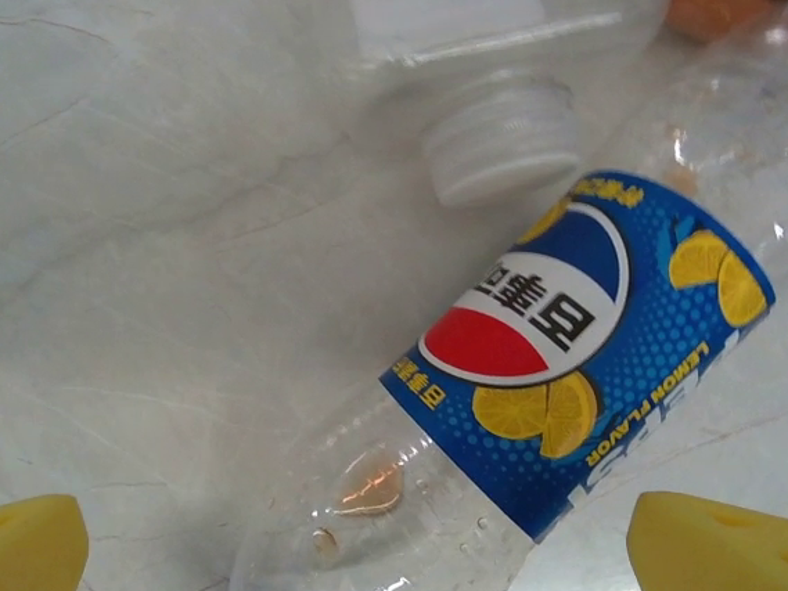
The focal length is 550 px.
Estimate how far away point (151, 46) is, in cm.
17.9
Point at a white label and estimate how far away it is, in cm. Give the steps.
Location: (402, 18)
Opposite edges: (356, 20), (542, 20)
Apparent span = 542 − 356 = 186 px
True span ≈ 4.4 cm
Distance = focal length × true span ÷ apparent span = 550 × 4.4 ÷ 186 = 13.0 cm
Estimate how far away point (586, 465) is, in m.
0.12
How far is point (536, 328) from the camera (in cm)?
11.9
